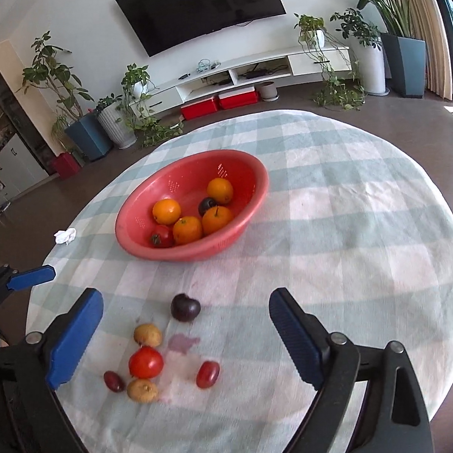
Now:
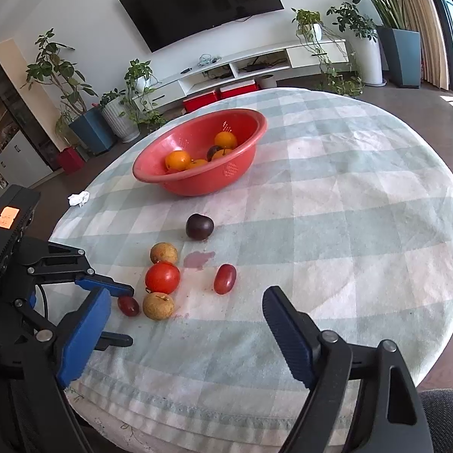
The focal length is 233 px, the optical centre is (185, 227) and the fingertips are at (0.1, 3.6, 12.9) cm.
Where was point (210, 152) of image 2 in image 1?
[202, 206]
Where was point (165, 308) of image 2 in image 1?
[148, 396]
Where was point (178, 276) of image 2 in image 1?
[161, 361]
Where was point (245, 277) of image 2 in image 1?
[228, 372]
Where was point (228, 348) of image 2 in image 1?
[205, 439]
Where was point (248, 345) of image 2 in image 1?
[224, 438]
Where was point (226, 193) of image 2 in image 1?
[217, 261]
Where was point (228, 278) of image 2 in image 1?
[212, 374]
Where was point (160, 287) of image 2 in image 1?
[144, 373]
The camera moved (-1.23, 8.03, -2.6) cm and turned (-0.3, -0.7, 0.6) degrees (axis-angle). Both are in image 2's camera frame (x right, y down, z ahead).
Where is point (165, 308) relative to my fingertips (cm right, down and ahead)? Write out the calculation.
In image 1: (148, 396)
Lens distortion: too large to triangulate
Depth: about 19.1 cm
Right of the camera: about -1.7 cm
Down from the camera: about 6.9 cm
From the fingertips = (right, down, depth) - fingertips = (-1.7, 6.9, 19.1) - (0.1, 3.6, 12.9) = (-1.8, 3.3, 6.2) cm
Would closing now pinch that exact spot? no
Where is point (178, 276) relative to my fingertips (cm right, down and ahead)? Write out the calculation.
In image 1: (161, 361)
Lens distortion: too large to triangulate
Depth: about 21.5 cm
Right of the camera = (x - centre x) * depth / focal length = (178 - 185) * 21.5 / 233 = -0.6 cm
Down from the camera = (y - centre y) * depth / focal length = (276 - 227) * 21.5 / 233 = 4.5 cm
From the fingertips = (right, down, depth) - fingertips = (-0.6, 4.5, 21.5) - (0.1, 3.6, 12.9) = (-0.7, 0.9, 8.6) cm
Would closing now pinch that exact spot? no
